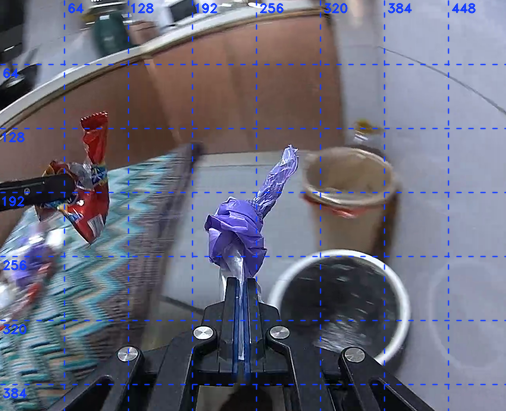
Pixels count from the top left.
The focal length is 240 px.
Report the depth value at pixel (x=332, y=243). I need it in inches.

26.2

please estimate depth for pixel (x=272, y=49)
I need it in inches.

33.2

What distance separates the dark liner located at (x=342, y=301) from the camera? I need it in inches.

18.6

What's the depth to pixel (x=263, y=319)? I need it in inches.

3.1

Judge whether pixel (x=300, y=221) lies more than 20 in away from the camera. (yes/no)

yes

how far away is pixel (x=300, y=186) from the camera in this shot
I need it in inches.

41.8

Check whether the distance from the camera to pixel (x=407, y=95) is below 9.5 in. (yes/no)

no

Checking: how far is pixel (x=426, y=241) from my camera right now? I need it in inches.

12.8

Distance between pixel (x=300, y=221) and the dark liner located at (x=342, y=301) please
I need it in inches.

17.5

